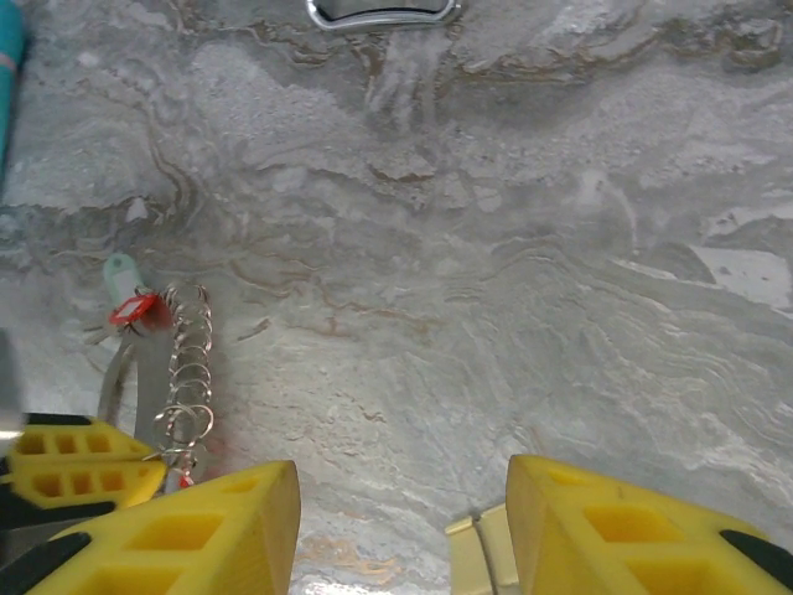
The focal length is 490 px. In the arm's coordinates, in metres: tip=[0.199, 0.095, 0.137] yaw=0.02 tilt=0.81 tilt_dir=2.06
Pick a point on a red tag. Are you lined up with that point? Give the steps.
Red tag: at (130, 311)
Spot straight below the gripper: (529, 449)
Offset right in the image ~ -0.249 m
Offset up in the image ~ 0.086 m
Image right, in the arm's axes = (cos(yaw), sin(yaw)) = (cos(0.02), sin(0.02)) = (1.000, 0.020)
Image up, in the arm's axes = (-sin(yaw), cos(yaw)) = (-0.020, 1.000)
Move = offset right * image right + offset up * image up = -0.249 * (1.000, 0.020) + 0.086 * (-0.020, 1.000) = (-0.251, 0.081) m
New position = tip + move = (0.199, 0.095) + (-0.251, 0.081) = (-0.052, 0.176) m
Length of the move = sqrt((-0.251)**2 + 0.081**2) = 0.264 m
Lined up (within 0.02 m)? 0.264 >= 0.02, so no
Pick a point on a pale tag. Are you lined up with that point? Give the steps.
Pale tag: at (119, 265)
Spot straight below the gripper: (529, 449)
Offset right in the image ~ -0.274 m
Offset up in the image ~ 0.122 m
Image right, in the arm's axes = (cos(yaw), sin(yaw)) = (cos(0.02), sin(0.02)) = (1.000, 0.020)
Image up, in the arm's axes = (-sin(yaw), cos(yaw)) = (-0.020, 1.000)
Move = offset right * image right + offset up * image up = -0.274 * (1.000, 0.020) + 0.122 * (-0.020, 1.000) = (-0.276, 0.117) m
New position = tip + move = (0.199, 0.095) + (-0.276, 0.117) = (-0.077, 0.212) m
Length of the move = sqrt((-0.276)**2 + 0.117**2) = 0.300 m
Lined up (within 0.02 m)? 0.300 >= 0.02, so no
